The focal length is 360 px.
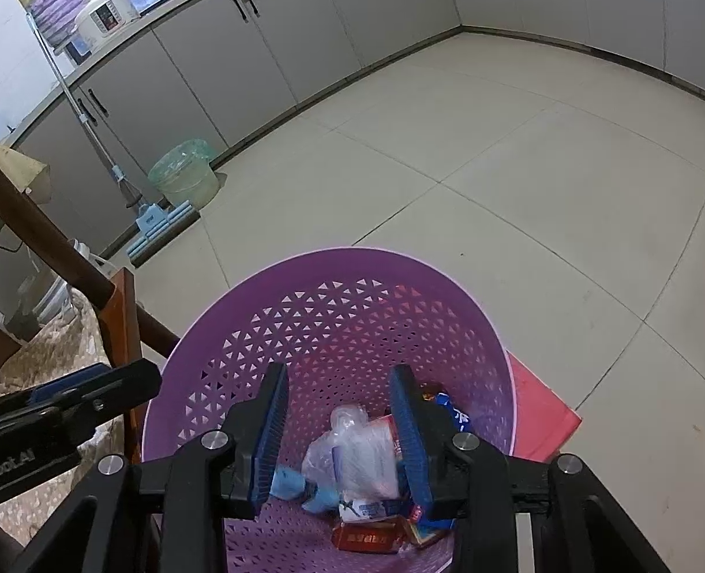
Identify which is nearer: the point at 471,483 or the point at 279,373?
the point at 471,483

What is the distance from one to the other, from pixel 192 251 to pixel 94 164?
640 millimetres

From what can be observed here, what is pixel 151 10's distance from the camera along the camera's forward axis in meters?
1.25

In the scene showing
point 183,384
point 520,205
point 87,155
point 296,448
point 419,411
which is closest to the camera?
point 419,411

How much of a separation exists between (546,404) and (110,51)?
1629mm

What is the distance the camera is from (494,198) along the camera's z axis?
2.593ft

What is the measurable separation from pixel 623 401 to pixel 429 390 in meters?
0.40

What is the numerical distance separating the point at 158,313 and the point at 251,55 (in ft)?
3.62

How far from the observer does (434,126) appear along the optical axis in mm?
1064

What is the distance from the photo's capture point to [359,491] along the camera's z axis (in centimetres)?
25.8

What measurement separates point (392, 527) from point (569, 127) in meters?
1.11

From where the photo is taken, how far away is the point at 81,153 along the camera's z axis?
1.04m

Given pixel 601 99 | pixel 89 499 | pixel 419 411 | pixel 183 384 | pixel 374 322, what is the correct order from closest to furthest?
pixel 89 499 → pixel 419 411 → pixel 183 384 → pixel 374 322 → pixel 601 99

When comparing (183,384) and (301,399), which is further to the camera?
(301,399)

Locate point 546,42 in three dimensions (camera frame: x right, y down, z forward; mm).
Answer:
(991, -1209, 1267)

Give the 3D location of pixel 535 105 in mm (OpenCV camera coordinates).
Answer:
(626, -603, 968)

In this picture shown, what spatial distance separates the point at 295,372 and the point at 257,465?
0.23 m

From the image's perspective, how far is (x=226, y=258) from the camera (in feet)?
3.31

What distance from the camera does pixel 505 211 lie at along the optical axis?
0.76m

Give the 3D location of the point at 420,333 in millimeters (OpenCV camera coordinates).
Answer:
(50, 35, 257)

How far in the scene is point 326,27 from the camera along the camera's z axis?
1303 mm

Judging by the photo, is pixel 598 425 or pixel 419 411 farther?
pixel 598 425

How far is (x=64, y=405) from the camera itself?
0.09m
